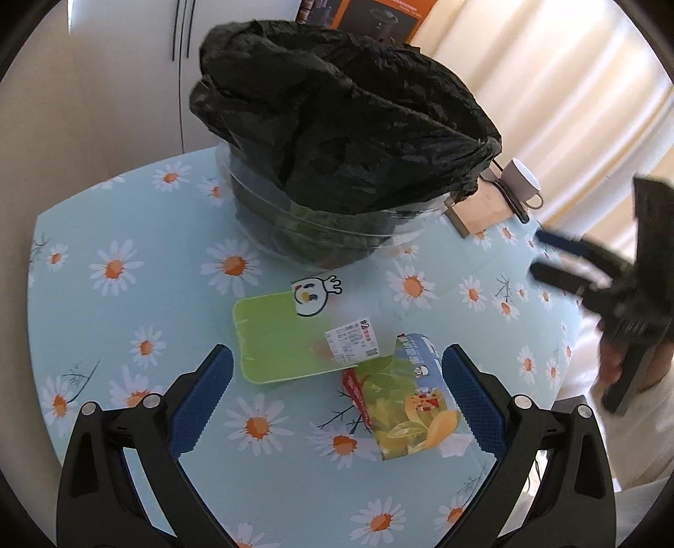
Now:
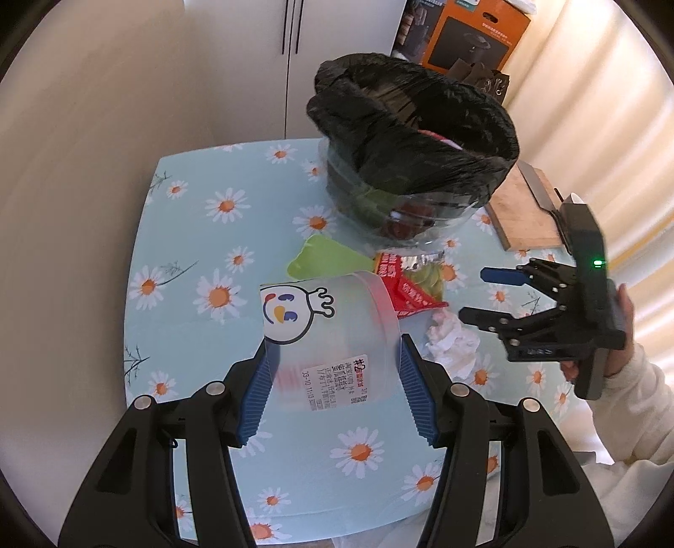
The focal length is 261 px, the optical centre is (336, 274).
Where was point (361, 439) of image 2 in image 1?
[377, 512]
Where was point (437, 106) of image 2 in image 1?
[365, 81]
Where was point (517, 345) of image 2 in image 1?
moved
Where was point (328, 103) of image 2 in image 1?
[223, 79]
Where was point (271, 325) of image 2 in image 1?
moved
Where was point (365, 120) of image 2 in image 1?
[294, 95]
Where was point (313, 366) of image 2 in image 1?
moved
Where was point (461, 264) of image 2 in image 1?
[424, 271]
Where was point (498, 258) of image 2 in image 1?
[460, 250]
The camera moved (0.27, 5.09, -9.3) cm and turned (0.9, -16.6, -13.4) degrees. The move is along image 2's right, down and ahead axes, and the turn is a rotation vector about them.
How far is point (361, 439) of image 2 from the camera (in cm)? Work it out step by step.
Match in image 1: (377, 512)
Lens distortion: too large to triangulate
Estimated depth: about 24.3 cm
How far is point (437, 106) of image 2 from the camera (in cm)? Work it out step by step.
Match in image 1: (365, 81)
Lens distortion: too large to triangulate
Estimated depth: about 32.8 cm
